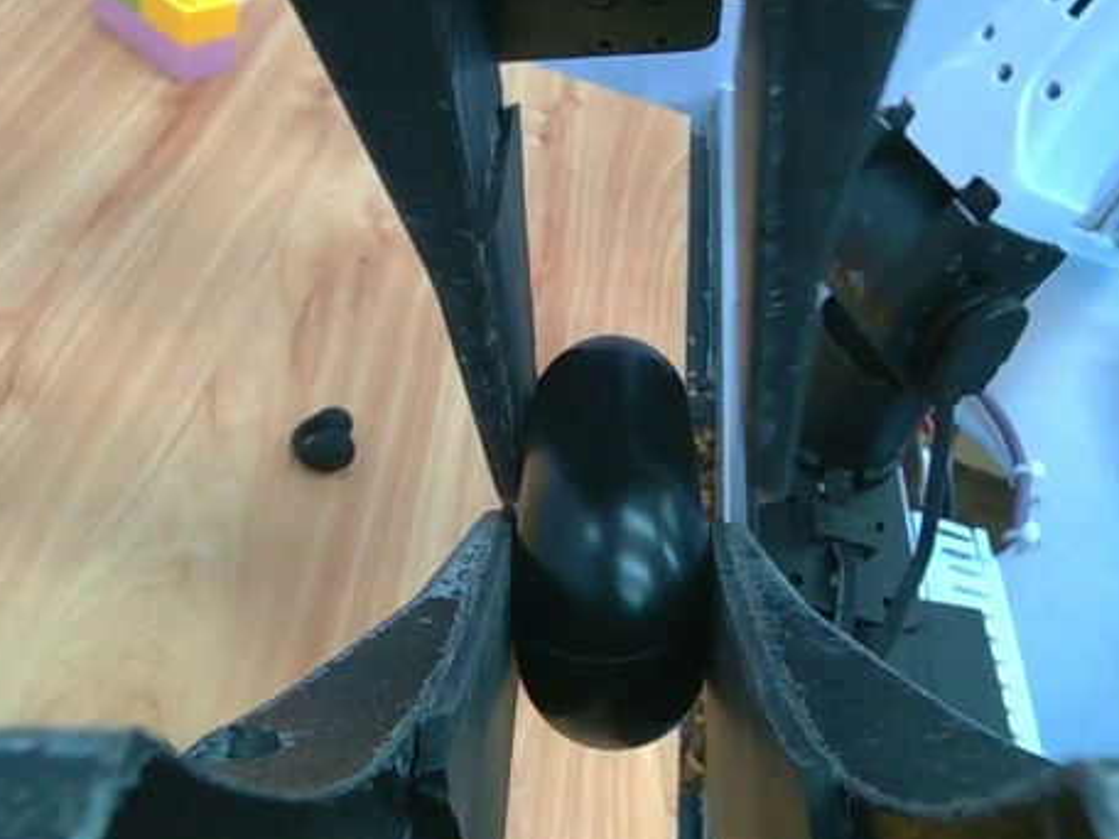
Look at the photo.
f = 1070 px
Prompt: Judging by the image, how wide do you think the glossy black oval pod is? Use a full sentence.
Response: The physical width of the glossy black oval pod comes out to 0.023 m.

